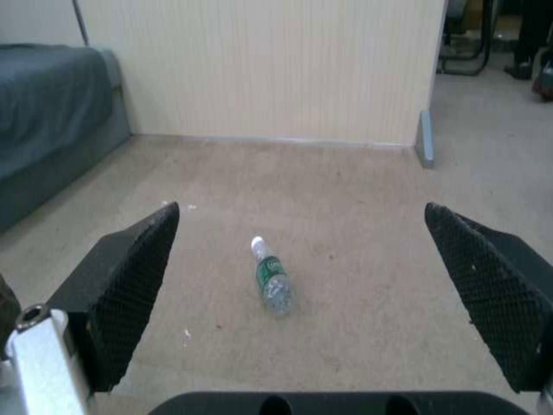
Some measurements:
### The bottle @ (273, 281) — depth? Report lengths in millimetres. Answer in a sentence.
The estimated depth of the bottle @ (273, 281) from the camera is 518mm.

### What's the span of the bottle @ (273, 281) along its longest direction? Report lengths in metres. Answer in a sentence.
At its longest, the bottle @ (273, 281) measures roughly 0.165m.

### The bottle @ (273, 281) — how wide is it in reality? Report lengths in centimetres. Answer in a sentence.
The width of the bottle @ (273, 281) is 5.3cm.

